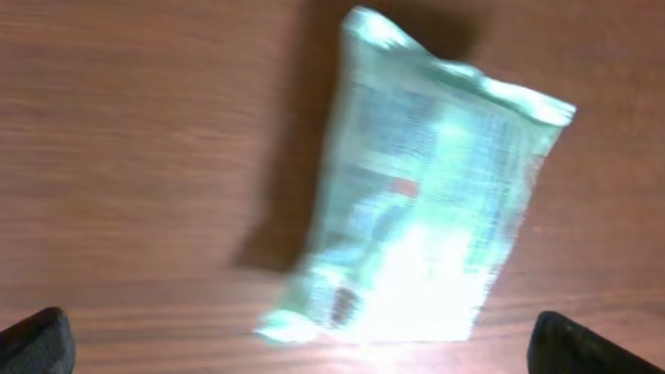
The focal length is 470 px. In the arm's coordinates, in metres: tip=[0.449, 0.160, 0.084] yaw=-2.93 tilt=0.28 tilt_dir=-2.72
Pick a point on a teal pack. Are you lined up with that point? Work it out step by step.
Teal pack: pixel (444, 134)
Going straight down, the gripper lands at: (233, 172)
Offset right in the picture ≈ 0.071 m
Offset up in the picture ≈ 0.017 m
Picture right, in the arm's axes = (cos(yaw), sin(yaw)) = (cos(-2.93), sin(-2.93)) = (-0.978, -0.210)
Picture up, in the arm's axes = (-sin(yaw), cos(yaw)) = (0.210, -0.978)
Move = offset right * picture right + offset up * picture up = 0.071 * (-0.978, -0.210) + 0.017 * (0.210, -0.978) = (-0.066, -0.032) m
Goal = tip + move = (0.449, 0.160) + (-0.066, -0.032) = (0.383, 0.128) m
Length of the move = sqrt((-0.066)^2 + (-0.032)^2) = 0.073 m
Lined up (within 0.02 m)? 0.073 >= 0.02, so no
